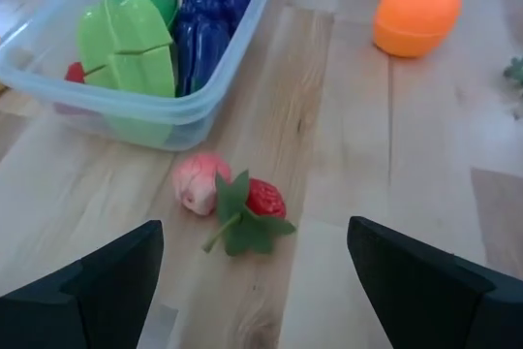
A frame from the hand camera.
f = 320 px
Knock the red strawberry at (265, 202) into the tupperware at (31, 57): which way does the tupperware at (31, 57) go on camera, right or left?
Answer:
left
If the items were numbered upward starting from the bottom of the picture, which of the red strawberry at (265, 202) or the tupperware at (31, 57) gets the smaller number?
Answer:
the red strawberry
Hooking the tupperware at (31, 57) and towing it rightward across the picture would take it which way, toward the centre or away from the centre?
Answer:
toward the centre
